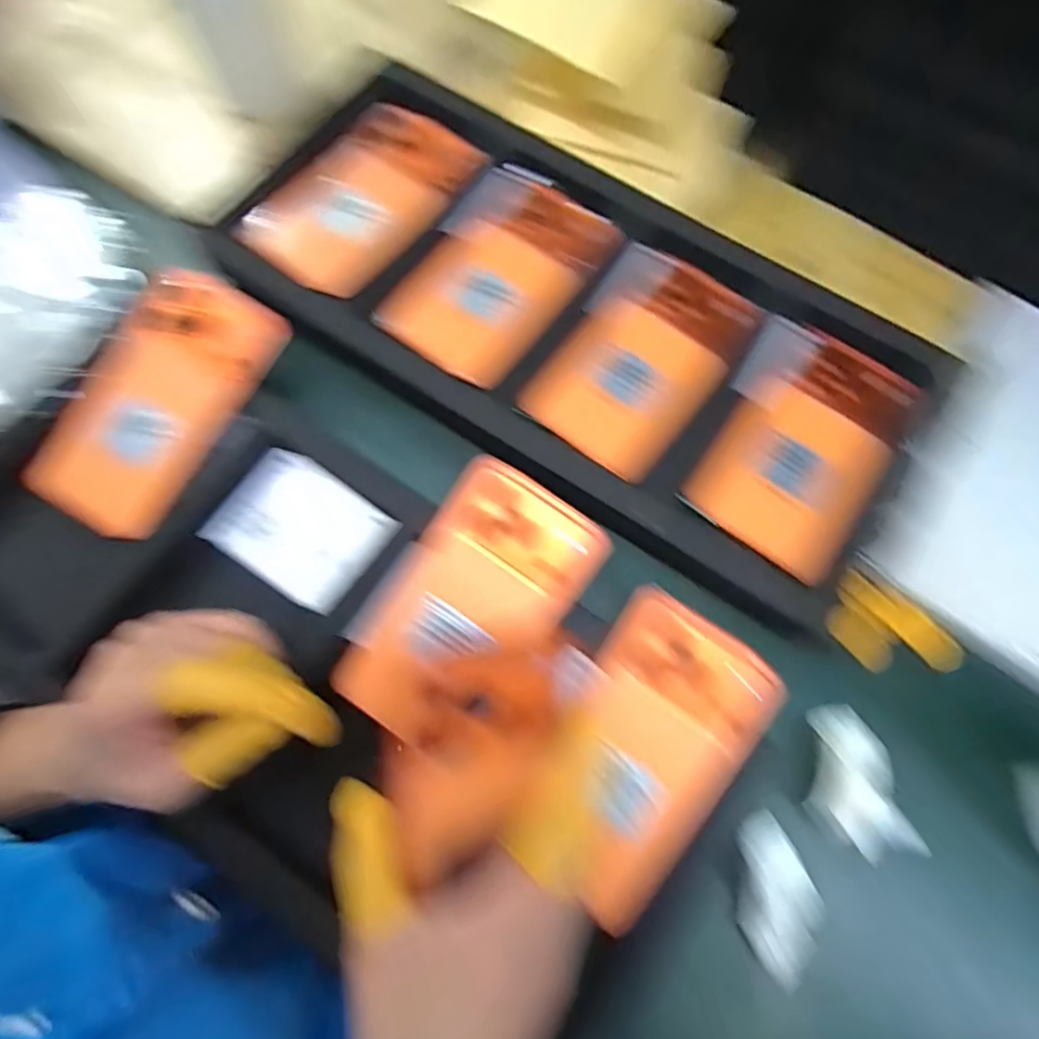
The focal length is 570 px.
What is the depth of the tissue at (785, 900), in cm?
31.3
